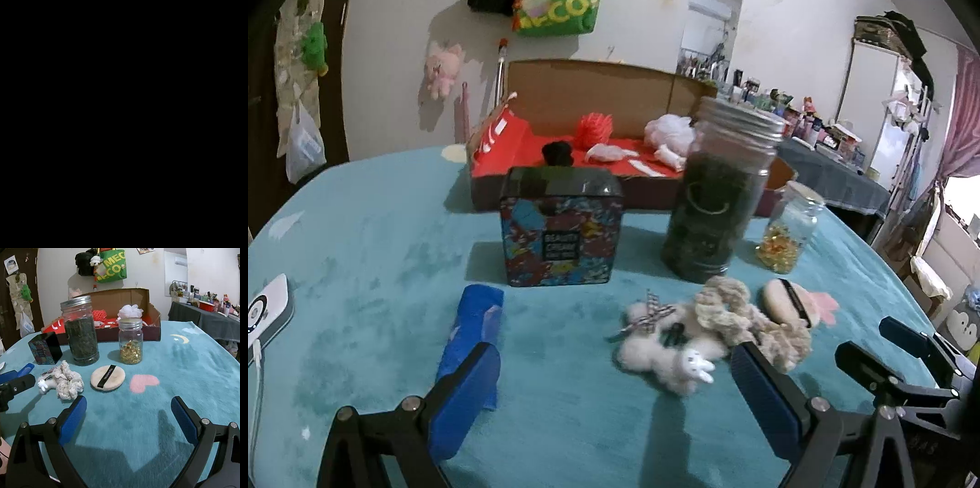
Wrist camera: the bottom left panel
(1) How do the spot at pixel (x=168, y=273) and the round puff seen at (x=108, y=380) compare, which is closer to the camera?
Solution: The round puff seen at (x=108, y=380).
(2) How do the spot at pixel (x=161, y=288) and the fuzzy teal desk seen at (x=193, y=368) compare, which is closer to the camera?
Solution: The fuzzy teal desk seen at (x=193, y=368).
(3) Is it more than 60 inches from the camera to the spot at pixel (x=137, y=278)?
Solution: No.
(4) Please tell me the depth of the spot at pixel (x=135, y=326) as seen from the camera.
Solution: 16.8 centimeters.
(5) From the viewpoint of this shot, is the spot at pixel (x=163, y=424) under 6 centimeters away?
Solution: No.
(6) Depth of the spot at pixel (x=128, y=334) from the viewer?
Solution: 17.6 centimeters.
